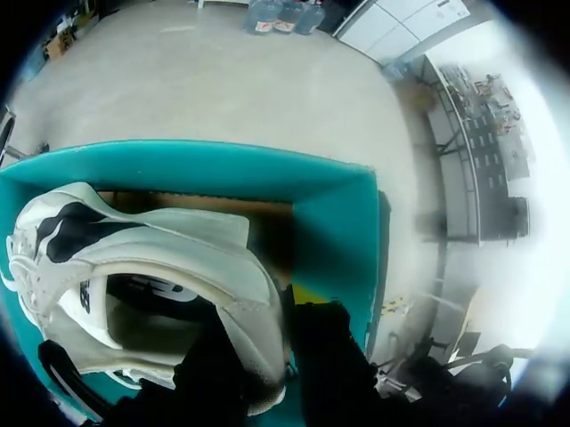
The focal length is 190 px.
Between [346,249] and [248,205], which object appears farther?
[248,205]

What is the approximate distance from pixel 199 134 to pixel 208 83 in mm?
425

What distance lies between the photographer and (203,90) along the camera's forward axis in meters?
0.965

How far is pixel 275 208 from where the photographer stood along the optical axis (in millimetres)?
252

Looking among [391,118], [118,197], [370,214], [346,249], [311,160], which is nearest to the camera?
[311,160]

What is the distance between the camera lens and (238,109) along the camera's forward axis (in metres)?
1.043

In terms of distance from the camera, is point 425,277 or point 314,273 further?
point 425,277

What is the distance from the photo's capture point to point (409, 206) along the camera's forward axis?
1.555 m

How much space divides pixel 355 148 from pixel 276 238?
54.26 inches

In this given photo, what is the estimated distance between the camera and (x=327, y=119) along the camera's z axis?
1.274 meters

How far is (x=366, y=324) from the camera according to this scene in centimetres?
11.8

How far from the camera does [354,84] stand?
145.2 cm

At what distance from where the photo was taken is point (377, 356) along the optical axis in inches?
52.93

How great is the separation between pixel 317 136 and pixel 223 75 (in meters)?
0.821

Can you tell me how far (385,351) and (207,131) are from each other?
255.9cm

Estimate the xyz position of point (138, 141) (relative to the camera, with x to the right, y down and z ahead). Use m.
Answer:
(-0.075, -0.039, 0.074)

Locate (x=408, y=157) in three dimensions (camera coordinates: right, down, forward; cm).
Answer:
(140.0, -61.6, 162.7)
